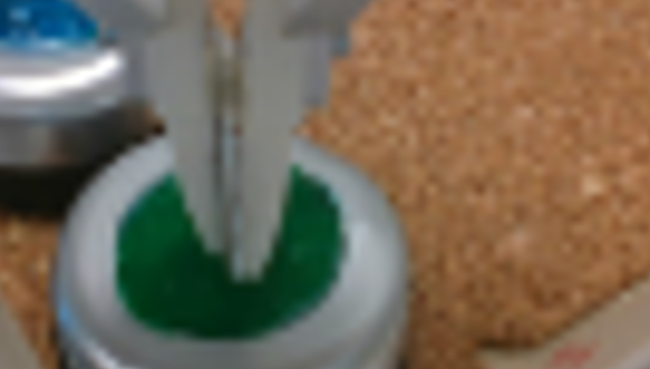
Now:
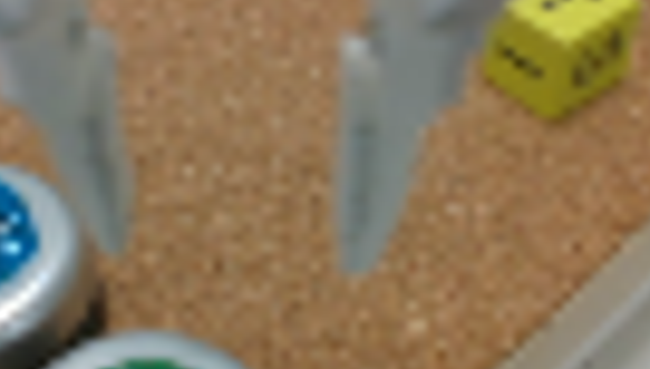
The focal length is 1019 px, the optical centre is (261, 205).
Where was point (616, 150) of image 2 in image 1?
out of view
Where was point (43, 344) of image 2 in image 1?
[128, 125]
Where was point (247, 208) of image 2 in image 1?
[394, 24]
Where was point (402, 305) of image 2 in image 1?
[575, 158]
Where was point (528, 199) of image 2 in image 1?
out of view
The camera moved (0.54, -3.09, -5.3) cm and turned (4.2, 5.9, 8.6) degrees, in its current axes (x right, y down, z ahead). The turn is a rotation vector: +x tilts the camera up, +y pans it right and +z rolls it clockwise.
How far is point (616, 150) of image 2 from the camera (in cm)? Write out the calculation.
Match in image 1: out of view, so can't triangulate
Depth by eye ≈ 32.7 cm
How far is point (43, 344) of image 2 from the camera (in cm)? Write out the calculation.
Match in image 1: (128, 125)
Lens distortion: small
Corrected for the turn = (128, 125) rotated by (-4.2, -5.9, -8.6) degrees = (15, 228)
Disparity in y = 228 - 344 = -116 px
Pixels from centre = 228 - 205 = 23 px
Depth = (focal length × move down - pixels from centre × move ahead) / disparity = (1019 × (-3.09) - 23 × (-5.3)) / (-116) = (-3148.71 - (-121.9)) / (-116) = -3026.81 / (-116) = 26.1 cm
